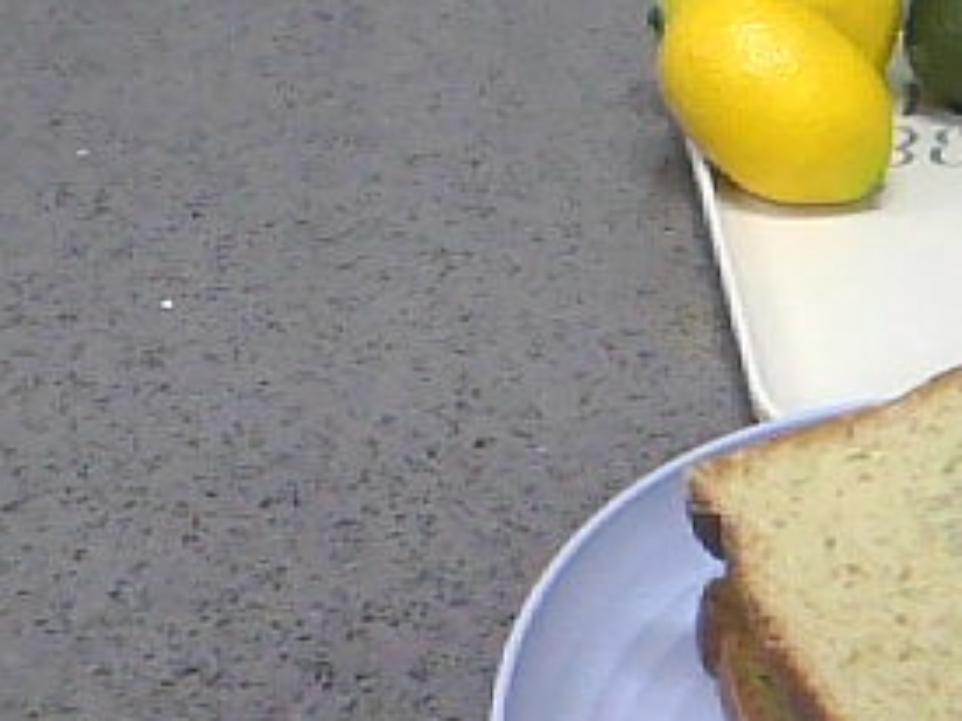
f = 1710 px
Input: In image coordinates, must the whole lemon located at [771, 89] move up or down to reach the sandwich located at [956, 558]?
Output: Down.
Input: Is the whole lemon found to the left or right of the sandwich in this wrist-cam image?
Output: Left.
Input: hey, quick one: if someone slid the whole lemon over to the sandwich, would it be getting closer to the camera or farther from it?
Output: Closer.
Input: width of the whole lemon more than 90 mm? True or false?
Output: False.
